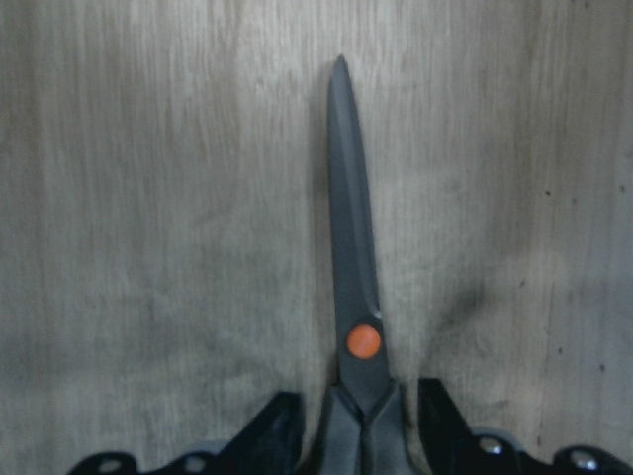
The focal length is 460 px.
The real-world distance between the spot at (170, 40) and the spot at (125, 121) is approximately 0.024 m.
The real-world distance between the spot at (224, 440) and the spot at (176, 409) is approximately 0.027 m.
The real-world distance between the spot at (72, 149) and the spot at (394, 243) is approximately 0.093 m.
Relative to the camera, the spot at (72, 149) sits at a depth of 0.120 m.
The spot at (394, 243) appears at a camera distance of 0.140 m.
Of the spot at (170, 40) and the spot at (440, 347), nearest the camera position is the spot at (170, 40).
In camera coordinates, the spot at (176, 409) has a depth of 0.137 m.
